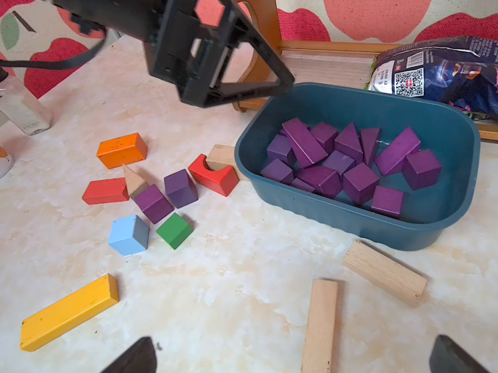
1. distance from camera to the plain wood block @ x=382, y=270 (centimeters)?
Approximately 27.3 cm.
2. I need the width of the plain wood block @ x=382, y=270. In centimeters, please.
Approximately 2.9 cm.
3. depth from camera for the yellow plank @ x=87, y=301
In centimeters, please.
Approximately 29.7 cm.
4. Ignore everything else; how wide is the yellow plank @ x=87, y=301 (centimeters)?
Approximately 3.3 cm.
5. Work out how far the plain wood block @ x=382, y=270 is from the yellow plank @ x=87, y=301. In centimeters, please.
Approximately 30.5 cm.
